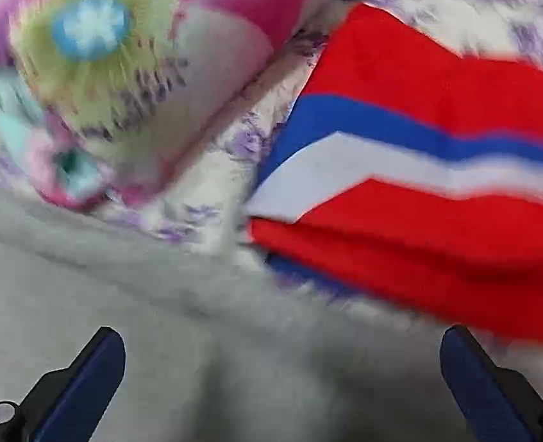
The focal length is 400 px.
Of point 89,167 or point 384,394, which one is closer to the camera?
point 384,394

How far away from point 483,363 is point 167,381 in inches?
5.32

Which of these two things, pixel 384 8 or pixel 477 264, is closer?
pixel 477 264

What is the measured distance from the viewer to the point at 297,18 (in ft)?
0.766

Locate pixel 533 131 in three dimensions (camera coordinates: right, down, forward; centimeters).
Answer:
(14.0, -4.8, 17.5)

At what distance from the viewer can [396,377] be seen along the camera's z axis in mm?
154

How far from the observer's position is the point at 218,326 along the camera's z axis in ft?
0.581

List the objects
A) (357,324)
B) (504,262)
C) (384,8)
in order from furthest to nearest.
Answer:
(384,8) > (357,324) > (504,262)

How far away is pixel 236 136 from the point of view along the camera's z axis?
0.214 meters

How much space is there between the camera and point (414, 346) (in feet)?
0.520

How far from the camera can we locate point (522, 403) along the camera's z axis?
0.069 meters

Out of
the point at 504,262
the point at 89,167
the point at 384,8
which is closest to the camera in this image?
the point at 504,262

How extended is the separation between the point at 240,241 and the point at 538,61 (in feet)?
0.810

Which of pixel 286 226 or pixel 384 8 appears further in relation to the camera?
pixel 384 8

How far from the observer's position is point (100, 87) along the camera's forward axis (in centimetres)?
15.2

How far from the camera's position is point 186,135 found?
19.7 centimetres

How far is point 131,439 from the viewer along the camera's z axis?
0.155 m

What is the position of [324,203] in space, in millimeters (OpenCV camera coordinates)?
(21, -7, 158)

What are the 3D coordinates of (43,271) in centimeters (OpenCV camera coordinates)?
(-12.5, 2.7, 19.1)

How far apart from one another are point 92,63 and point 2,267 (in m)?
0.139

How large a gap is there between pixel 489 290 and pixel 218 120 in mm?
164

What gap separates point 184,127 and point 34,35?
3.52 inches

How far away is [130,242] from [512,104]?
217mm
